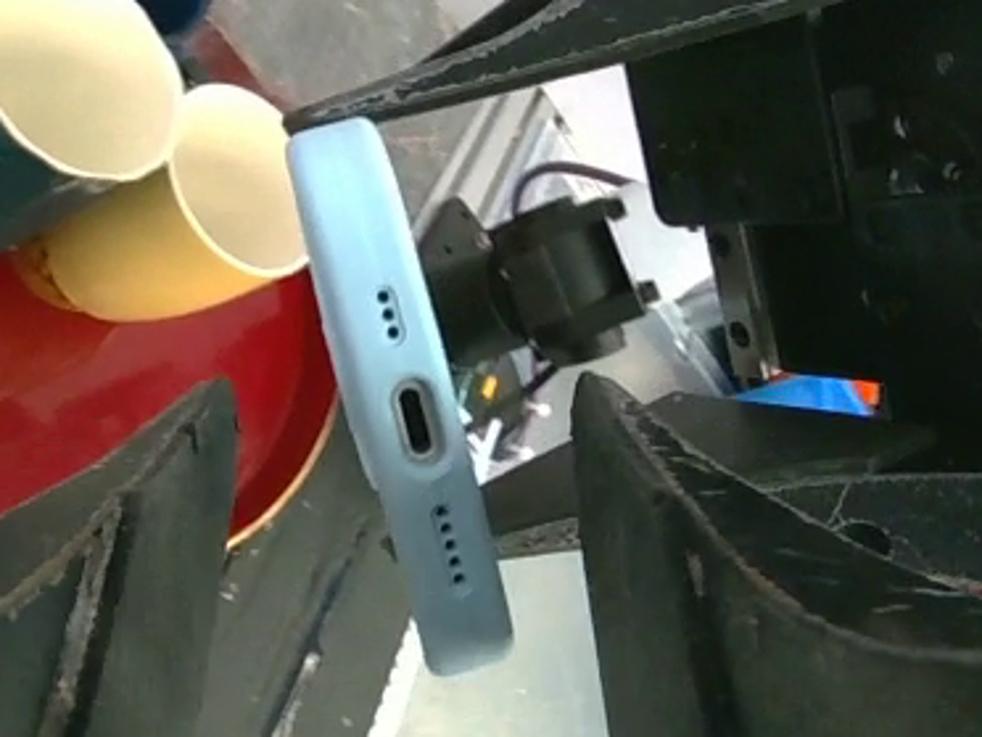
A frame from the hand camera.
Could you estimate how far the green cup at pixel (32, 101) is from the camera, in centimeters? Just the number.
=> 32.8
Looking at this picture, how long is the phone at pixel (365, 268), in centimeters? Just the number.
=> 6.9
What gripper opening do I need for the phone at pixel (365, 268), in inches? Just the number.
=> 0.5
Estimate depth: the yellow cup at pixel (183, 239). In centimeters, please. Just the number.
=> 38.1
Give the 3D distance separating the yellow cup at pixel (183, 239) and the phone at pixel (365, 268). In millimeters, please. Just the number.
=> 272
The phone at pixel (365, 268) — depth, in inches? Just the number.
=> 4.8
